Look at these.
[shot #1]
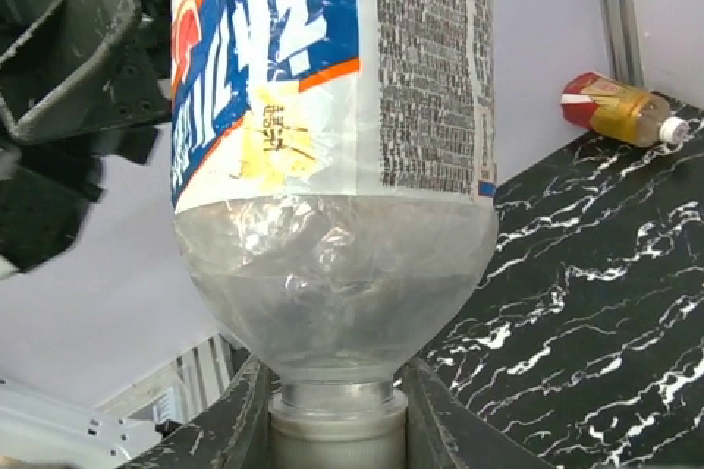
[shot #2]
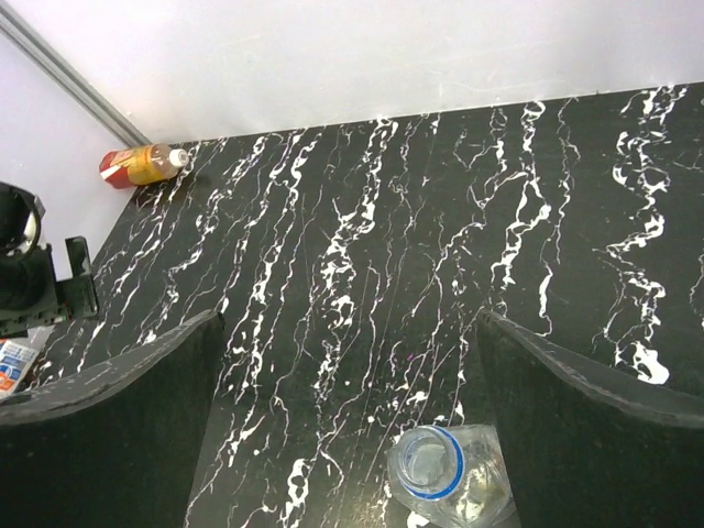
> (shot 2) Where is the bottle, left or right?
left
